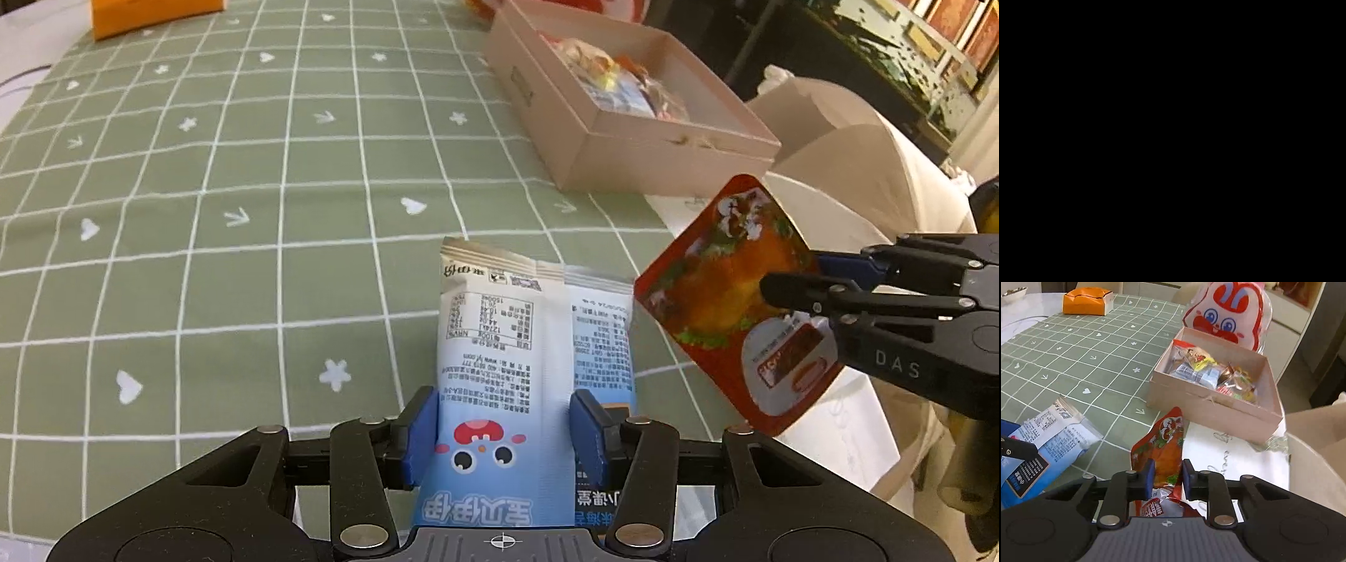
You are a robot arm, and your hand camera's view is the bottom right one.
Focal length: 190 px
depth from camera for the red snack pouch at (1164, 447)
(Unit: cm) approx. 13.6 cm
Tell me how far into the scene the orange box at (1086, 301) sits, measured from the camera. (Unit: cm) approx. 47.3 cm
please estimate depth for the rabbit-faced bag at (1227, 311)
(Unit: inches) approx. 14.9 in
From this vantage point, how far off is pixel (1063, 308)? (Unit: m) approx. 0.479 m
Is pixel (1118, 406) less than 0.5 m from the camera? yes
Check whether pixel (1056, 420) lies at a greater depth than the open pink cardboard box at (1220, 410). no
